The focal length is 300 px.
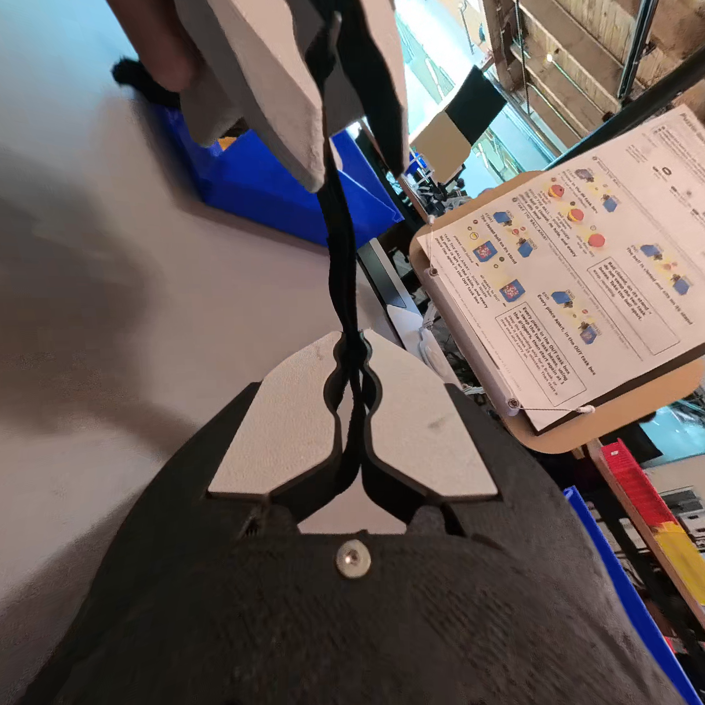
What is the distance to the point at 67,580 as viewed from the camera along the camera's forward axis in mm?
108

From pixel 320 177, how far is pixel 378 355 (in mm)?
62

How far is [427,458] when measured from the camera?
2.81 inches

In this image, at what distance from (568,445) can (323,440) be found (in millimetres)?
385

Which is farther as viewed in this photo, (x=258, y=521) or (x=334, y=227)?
(x=334, y=227)

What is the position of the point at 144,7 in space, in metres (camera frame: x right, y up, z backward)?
(-0.072, 0.120, -0.103)

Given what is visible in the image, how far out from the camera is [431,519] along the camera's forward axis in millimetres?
59

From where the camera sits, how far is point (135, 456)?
14.2 cm

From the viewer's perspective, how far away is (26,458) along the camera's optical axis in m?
0.116

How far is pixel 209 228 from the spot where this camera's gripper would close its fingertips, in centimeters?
20.8

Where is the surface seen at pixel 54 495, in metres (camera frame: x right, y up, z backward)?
(-0.117, -0.056, -0.117)

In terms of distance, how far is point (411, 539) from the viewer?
5.2 cm

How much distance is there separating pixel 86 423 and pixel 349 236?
0.144 m

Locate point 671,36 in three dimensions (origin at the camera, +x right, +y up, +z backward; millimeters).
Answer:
(3228, 3191, -2990)

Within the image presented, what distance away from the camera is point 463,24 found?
4.966 meters

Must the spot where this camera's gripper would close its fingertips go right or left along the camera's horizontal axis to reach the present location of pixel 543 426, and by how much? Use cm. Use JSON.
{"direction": "right", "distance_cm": 22.0}

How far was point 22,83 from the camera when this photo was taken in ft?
0.661

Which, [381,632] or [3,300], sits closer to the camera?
[381,632]

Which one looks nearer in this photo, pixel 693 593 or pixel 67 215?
pixel 67 215

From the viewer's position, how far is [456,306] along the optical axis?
1.230ft

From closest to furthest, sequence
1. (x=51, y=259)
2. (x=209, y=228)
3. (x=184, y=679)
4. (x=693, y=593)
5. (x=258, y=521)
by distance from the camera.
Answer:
(x=184, y=679) → (x=258, y=521) → (x=51, y=259) → (x=209, y=228) → (x=693, y=593)

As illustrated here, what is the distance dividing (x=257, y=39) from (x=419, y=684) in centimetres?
13.4

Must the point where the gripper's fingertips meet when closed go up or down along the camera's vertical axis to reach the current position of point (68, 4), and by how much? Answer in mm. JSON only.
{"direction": "up", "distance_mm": 324}

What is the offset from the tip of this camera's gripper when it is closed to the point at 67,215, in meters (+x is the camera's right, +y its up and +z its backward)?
(-0.171, 0.074, -0.033)

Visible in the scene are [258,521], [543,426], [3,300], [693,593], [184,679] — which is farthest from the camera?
[693,593]

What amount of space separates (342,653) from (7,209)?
0.243 metres

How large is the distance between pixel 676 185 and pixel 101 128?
650 millimetres
